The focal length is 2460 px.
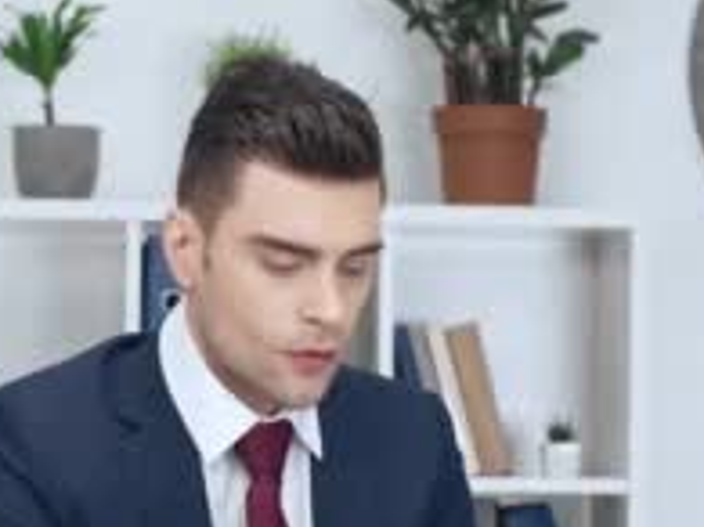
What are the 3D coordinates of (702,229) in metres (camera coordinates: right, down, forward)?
(0.53, -0.05, 3.85)

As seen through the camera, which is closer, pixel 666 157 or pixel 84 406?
pixel 84 406

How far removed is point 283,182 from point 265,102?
0.08 metres

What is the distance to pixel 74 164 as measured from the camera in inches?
137

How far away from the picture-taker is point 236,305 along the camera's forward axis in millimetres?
2266

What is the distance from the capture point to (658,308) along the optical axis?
12.6ft

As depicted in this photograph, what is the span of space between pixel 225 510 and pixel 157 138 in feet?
4.67

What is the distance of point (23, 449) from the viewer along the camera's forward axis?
2277 millimetres

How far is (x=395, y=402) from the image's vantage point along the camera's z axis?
2.49 metres

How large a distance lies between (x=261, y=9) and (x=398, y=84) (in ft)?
0.78

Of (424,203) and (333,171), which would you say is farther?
(424,203)

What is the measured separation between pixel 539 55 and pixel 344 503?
1.50 meters

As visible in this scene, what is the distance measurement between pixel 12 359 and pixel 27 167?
13.7 inches

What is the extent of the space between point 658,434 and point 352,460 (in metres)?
1.52

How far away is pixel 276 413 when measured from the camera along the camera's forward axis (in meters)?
2.36

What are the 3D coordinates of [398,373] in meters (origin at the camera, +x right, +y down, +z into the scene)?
(0.07, 0.16, 3.55)

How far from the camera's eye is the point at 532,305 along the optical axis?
380 cm

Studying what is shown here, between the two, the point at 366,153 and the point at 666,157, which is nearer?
the point at 366,153

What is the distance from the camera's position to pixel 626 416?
11.6 ft

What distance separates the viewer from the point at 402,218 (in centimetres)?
350

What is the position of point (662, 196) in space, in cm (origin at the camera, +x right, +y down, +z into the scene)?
(47, -10, 384)
